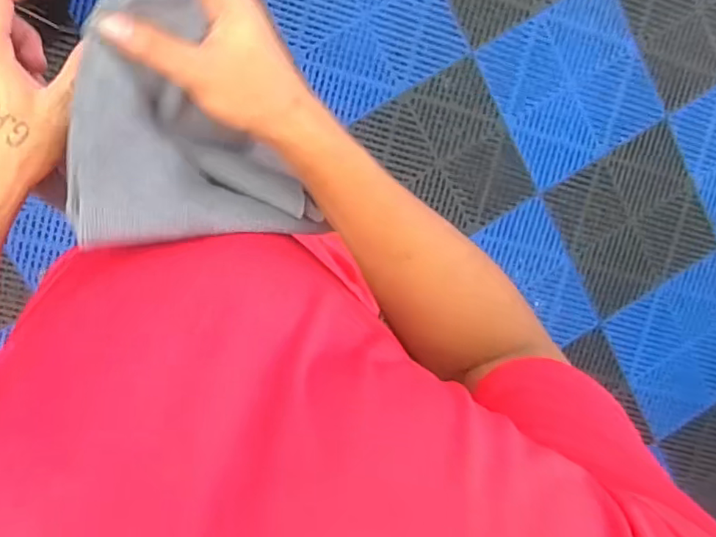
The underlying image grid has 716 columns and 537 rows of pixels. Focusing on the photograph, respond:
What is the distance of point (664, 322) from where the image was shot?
1713 mm

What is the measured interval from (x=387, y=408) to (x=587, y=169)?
1493 mm

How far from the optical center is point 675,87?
5.350 feet

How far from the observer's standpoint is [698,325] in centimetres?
173.3

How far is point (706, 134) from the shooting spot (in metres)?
1.631

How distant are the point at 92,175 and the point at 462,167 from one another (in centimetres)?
128.6

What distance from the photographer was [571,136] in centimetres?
156.9

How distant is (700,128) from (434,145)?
0.685m

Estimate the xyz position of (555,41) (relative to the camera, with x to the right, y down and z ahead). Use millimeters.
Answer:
(467, -559, 1513)

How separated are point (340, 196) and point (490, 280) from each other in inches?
4.67

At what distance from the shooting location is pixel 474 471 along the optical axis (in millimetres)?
221

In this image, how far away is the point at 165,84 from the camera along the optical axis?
13.03 inches

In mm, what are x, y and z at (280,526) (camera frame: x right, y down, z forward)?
(-27, 86, 191)

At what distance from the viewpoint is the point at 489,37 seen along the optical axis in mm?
1484

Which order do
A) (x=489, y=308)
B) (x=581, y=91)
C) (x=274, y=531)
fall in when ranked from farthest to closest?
(x=581, y=91) → (x=489, y=308) → (x=274, y=531)

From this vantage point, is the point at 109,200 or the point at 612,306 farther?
the point at 612,306

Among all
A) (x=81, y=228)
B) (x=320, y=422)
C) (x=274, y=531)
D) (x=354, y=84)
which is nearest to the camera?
(x=274, y=531)

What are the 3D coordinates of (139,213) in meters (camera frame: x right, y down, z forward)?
(-0.123, -0.031, 0.304)

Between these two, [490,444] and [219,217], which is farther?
[219,217]

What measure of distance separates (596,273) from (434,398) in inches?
59.03

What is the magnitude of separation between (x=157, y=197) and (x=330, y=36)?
3.816 feet

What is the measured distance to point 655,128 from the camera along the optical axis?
160.7 cm

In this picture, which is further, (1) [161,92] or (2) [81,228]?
(1) [161,92]
